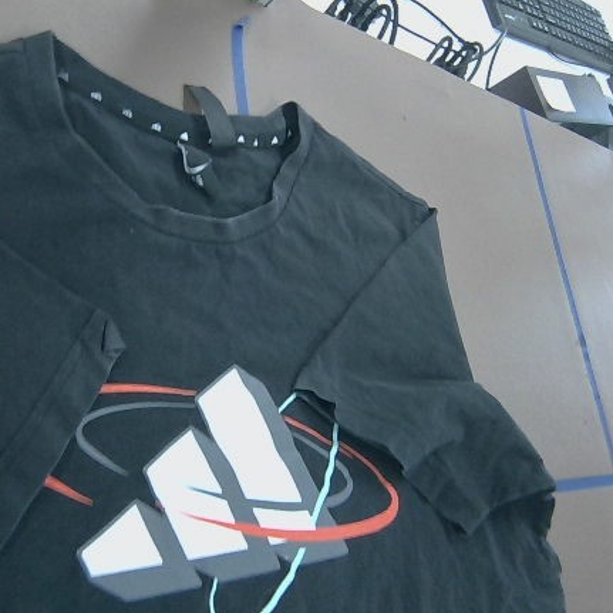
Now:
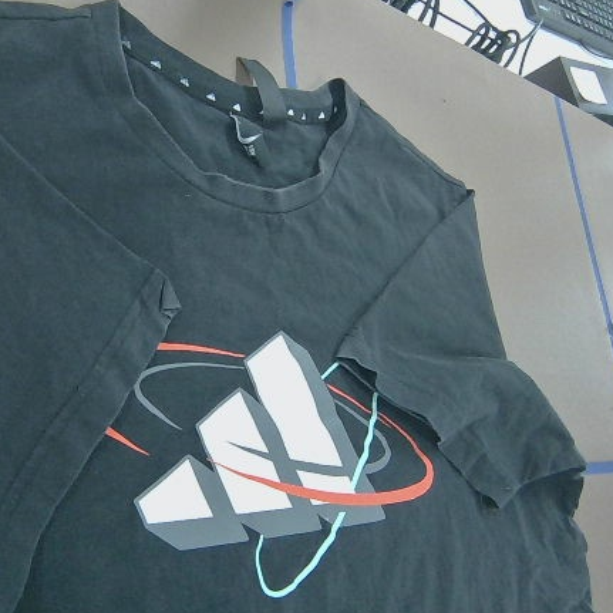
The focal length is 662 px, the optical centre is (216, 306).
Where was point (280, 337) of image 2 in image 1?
[234, 371]
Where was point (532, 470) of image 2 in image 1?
[501, 493]
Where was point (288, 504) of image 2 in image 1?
[243, 544]
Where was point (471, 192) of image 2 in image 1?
[434, 211]
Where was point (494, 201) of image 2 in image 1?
[458, 215]
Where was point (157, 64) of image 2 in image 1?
[97, 96]
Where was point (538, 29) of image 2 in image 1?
[504, 37]
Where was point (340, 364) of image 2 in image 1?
[298, 396]
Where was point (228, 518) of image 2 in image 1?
[179, 564]
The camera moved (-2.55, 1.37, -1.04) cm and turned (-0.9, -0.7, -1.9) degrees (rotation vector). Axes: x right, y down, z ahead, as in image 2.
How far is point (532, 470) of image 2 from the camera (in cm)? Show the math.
Same point in image 1: (501, 493)
Lens distortion: small
Corrected for the turn = (501, 493) rotated by (0.9, 0.7, 1.9) degrees = (503, 492)
Shift in x = 503 - 532 = -29 px
Pixels from centre = 503 - 216 = 287 px
Depth = (focal length × move right - pixels from centre × move ahead) / shift = (662 × (-2.55) - 287 × (-1.04)) / (-29) = (-1688.1 - (-298.48)) / (-29) = -1389.62 / (-29) = 47.9 cm
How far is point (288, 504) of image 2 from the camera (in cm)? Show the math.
Same point in image 1: (243, 544)
Lens distortion: small
Corrected for the turn = (243, 544) rotated by (0.9, 0.7, 1.9) degrees = (243, 533)
Shift in x = 243 - 288 = -45 px
Pixels from centre = 243 - 216 = 27 px
Depth = (focal length × move right - pixels from centre × move ahead) / shift = (662 × (-2.55) - 27 × (-1.04)) / (-45) = (-1688.1 - (-28.08)) / (-45) = -1660.02 / (-45) = 36.9 cm
